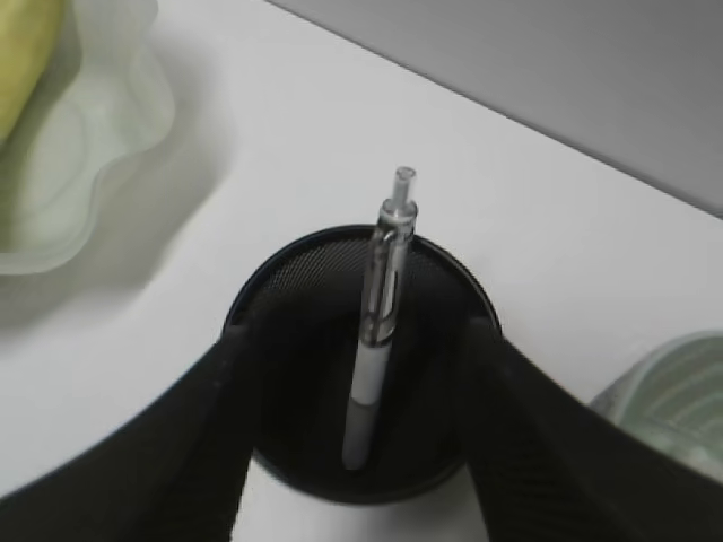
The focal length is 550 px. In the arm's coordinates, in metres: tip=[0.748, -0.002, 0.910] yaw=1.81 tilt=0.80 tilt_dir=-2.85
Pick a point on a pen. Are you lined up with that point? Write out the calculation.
Pen: at (380, 329)
Where the gripper would land if lowered vertically: (365, 393)
Error right in the image ≈ 0.005 m
Error up in the image ≈ 0.015 m
Image right, in the arm's axes = (cos(yaw), sin(yaw)) = (cos(1.81), sin(1.81)) = (-0.237, 0.972)
Image up, in the arm's axes = (-sin(yaw), cos(yaw)) = (-0.972, -0.237)
Move = error right * image right + error up * image up = 0.005 * (-0.237, 0.972) + 0.015 * (-0.972, -0.237) = (-0.016, 0.001) m
Target = tip + move = (0.748, -0.002) + (-0.016, 0.001) = (0.732, -0.001) m
Distance to move = sqrt((-0.016)^2 + 0.001^2) = 0.016 m
Lined up (within 0.02 m)? 0.016 < 0.02, so yes
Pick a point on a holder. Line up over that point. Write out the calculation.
Holder: at (254, 304)
Where the gripper would land if lowered vertically: (365, 393)
Error right in the image ≈ -0.034 m
Error up in the image ≈ 0.028 m
Image right, in the arm's axes = (cos(yaw), sin(yaw)) = (cos(1.81), sin(1.81)) = (-0.237, 0.972)
Image up, in the arm's axes = (-sin(yaw), cos(yaw)) = (-0.972, -0.237)
Move = error right * image right + error up * image up = -0.034 * (-0.237, 0.972) + 0.028 * (-0.972, -0.237) = (-0.019, -0.040) m
Target = tip + move = (0.748, -0.002) + (-0.019, -0.040) = (0.729, -0.042) m
Distance to move = sqrt((-0.019)^2 + (-0.040)^2) = 0.044 m
Lined up to begin with (within 0.02 m)? 0.044 >= 0.02, so no
